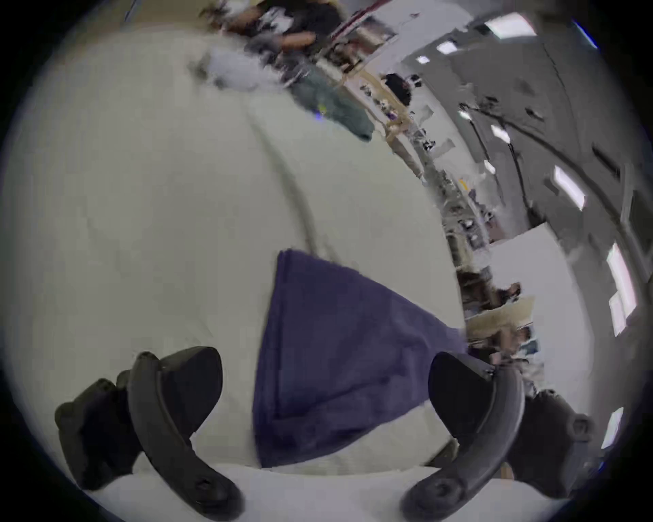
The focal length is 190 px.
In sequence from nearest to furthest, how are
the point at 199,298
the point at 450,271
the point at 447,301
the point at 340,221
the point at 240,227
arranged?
the point at 199,298, the point at 240,227, the point at 340,221, the point at 447,301, the point at 450,271

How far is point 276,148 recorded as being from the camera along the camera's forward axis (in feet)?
0.917

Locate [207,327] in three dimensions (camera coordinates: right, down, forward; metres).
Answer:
(-0.100, 0.056, 0.138)

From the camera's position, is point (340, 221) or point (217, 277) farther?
point (340, 221)

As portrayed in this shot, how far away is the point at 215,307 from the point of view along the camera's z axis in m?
0.149

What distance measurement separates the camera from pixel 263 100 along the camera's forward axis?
311 mm

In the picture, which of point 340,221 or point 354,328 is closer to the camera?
point 354,328

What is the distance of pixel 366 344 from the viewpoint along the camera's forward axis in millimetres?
250

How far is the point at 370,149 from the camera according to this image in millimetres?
613

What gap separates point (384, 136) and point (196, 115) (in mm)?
1348

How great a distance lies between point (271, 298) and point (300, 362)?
0.072 meters

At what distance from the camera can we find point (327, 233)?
0.285 m

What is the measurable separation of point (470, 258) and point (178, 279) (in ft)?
13.212

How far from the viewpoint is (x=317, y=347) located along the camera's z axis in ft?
0.657

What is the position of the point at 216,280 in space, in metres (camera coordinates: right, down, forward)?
(-0.100, 0.017, 0.158)

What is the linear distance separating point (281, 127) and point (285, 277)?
298 mm

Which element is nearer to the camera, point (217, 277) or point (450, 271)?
point (217, 277)

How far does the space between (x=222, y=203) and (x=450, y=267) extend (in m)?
1.019

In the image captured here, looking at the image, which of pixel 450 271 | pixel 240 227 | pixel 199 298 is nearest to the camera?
pixel 199 298

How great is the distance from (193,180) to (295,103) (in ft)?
1.273

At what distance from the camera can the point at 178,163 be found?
0.526ft

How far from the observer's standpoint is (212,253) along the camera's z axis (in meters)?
0.164

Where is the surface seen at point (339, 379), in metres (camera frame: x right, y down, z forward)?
(0.016, 0.140, 0.201)
